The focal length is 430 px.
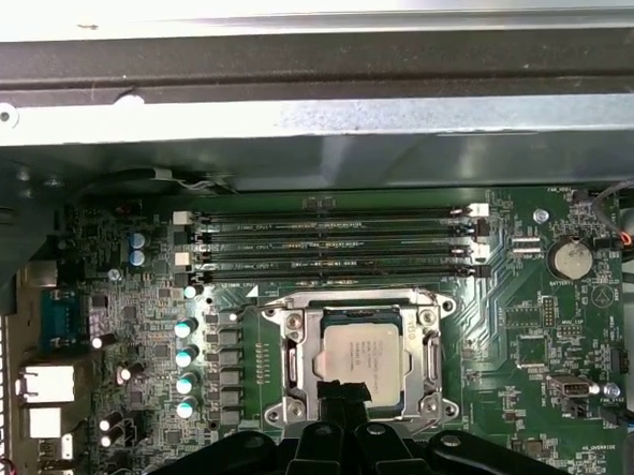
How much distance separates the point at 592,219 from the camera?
22.8cm

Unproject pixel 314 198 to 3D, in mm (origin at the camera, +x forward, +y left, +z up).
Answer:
(225, 1, 20)

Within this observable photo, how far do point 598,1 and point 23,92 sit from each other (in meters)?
0.31

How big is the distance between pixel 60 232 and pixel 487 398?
0.746ft

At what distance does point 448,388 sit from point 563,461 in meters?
0.07

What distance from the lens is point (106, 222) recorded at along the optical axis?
22.5 centimetres

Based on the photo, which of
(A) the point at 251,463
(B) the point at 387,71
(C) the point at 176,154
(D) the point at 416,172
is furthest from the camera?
(D) the point at 416,172

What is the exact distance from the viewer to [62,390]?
0.19 metres

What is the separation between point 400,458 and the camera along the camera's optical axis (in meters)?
0.10

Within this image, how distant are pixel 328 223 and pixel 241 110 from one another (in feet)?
0.49

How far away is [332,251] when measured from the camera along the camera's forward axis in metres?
0.22

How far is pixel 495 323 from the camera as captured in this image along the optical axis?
0.23 meters

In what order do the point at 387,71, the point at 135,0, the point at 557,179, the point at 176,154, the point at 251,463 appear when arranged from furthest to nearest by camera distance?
the point at 135,0
the point at 557,179
the point at 176,154
the point at 251,463
the point at 387,71

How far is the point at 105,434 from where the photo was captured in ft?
0.70

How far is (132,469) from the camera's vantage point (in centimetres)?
22.2

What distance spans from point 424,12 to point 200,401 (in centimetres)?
25.7

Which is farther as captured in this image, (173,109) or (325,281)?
(325,281)

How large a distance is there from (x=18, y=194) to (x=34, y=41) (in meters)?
0.10

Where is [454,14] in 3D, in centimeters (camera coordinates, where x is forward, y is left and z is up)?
(25.2, -8.2, 13.4)

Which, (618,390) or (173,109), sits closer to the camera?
(173,109)

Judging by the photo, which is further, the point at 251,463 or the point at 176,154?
the point at 176,154

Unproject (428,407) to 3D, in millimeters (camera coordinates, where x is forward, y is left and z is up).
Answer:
(220, -58, -89)

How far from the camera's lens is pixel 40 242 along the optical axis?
175 millimetres
